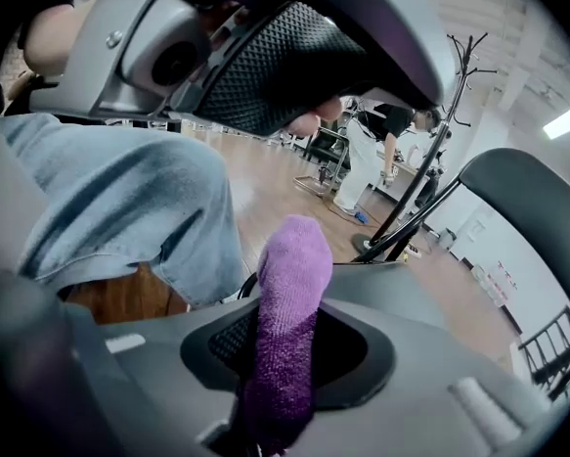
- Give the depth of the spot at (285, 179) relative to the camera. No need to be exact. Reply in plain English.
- The depth is 6 ft.
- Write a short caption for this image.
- A gripper's close-up view of a soft purple item in a busy indoor room.
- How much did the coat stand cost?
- I can't tell its price from a photo.
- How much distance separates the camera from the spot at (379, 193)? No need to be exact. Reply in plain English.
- The spot at (379, 193) sits about 9 ft away.
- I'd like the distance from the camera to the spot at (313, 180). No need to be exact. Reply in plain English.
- I'd estimate 6 ft.
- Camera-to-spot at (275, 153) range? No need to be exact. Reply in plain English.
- Its depth is about 9 ft.
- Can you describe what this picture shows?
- A fisheye view from a gripper shows a fuzzy purple object between its jaws, with a denim-clad knee, dark chairs, a coat stand and a person bending over in a room with a wooden floor.
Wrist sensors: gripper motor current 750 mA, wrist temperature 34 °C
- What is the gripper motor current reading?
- 750 mA
